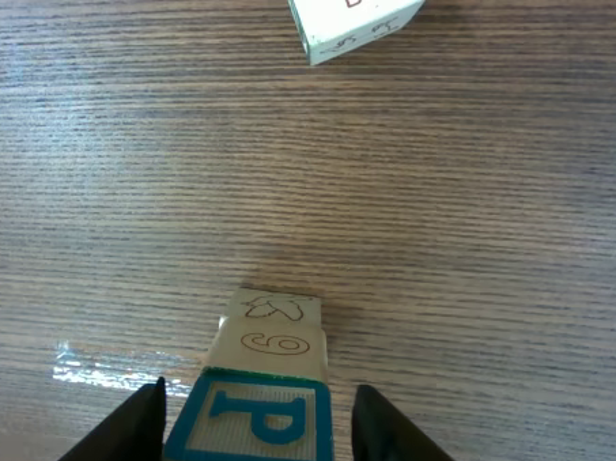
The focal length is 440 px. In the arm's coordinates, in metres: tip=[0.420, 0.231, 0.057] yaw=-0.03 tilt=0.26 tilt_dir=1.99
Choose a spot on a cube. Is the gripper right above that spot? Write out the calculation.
Cube: pixel (249, 442)
Where the gripper would land: (257, 405)
Error right in the image ≈ 0.001 m
Error up in the image ≈ 0.002 m
Image right, in the arm's axes = (cos(yaw), sin(yaw)) = (cos(-0.03), sin(-0.03)) = (1.000, -0.030)
Image up, in the arm's axes = (-sin(yaw), cos(yaw)) = (0.030, 1.000)
Move = error right × image right + error up × image up = 0.001 × (1.000, -0.030) + 0.002 × (0.030, 1.000) = (0.001, 0.002) m
New position = tip + move = (0.420, 0.231) + (0.001, 0.002) = (0.421, 0.233) m
Length of the move = √(0.001² + 0.002²) = 0.002 m
Lined up (within 0.02 m)? 0.002 < 0.02, so yes
